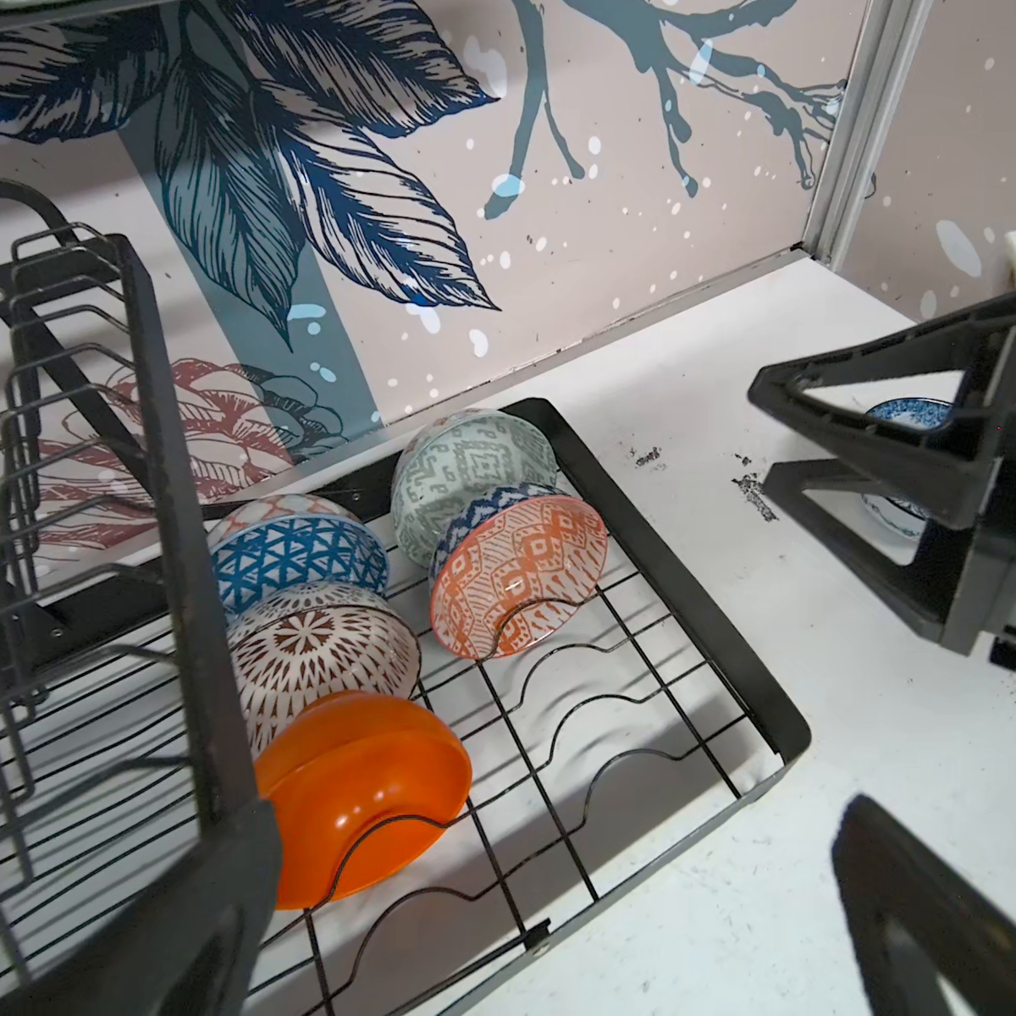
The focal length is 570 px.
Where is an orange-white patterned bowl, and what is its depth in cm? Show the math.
Position in the image: (516, 577)
Opposite edges: (439, 639), (598, 514)
Size in the image = sqrt((598 - 439)^2 + (639 - 514)^2) = 202 px
Real size ≈ 11.7 cm
Distance from the camera = focal length * real size / size in the image = 570 * 11.7 / 202 = 33.0 cm
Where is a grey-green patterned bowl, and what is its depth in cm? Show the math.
Position in the image: (488, 453)
Opposite edges: (395, 525), (537, 430)
Size in the image = sqrt((537 - 395)^2 + (525 - 430)^2) = 171 px
Real size ≈ 11.3 cm
Distance from the camera = focal length * real size / size in the image = 570 * 11.3 / 171 = 37.7 cm
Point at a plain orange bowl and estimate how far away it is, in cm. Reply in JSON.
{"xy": [404, 759], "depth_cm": 28.3}
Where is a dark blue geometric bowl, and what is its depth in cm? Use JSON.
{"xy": [285, 552], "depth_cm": 31.4}
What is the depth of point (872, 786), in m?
0.329
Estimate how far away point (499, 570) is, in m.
0.335
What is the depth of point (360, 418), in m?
0.539
